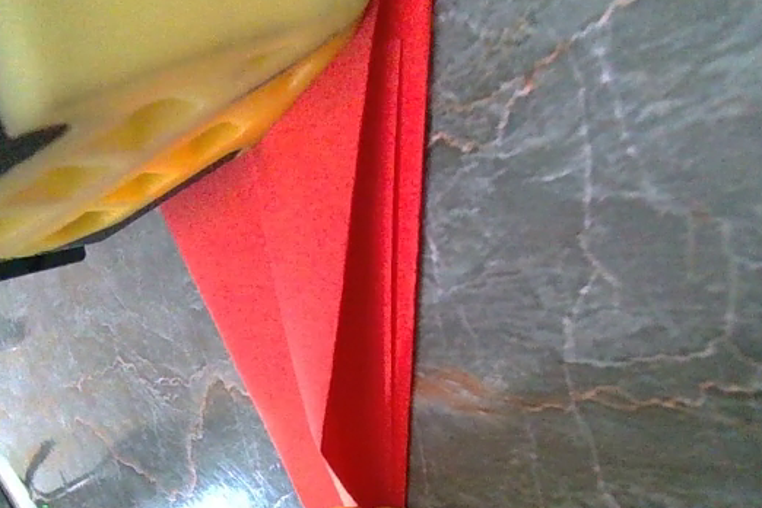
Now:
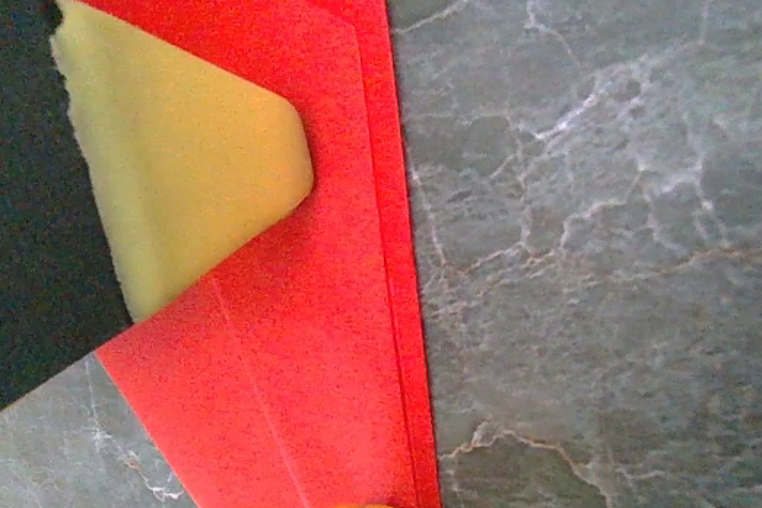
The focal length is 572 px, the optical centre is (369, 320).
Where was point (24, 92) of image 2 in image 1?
out of view
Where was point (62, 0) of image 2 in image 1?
moved
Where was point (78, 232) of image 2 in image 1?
out of view
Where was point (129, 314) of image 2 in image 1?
moved
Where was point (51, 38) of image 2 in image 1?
out of view
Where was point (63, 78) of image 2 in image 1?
out of view
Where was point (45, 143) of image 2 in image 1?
out of view
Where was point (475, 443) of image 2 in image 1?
out of view
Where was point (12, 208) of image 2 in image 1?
out of view
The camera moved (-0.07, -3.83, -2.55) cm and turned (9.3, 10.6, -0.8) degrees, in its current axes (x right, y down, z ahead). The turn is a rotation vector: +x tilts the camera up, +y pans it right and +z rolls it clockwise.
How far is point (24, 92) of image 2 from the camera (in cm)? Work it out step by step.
Same point in image 1: out of view, so can't triangulate
Depth ≈ 5.9 cm
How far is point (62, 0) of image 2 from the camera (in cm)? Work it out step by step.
Same point in image 1: it moved, so can't triangulate
Depth ≈ 5.9 cm
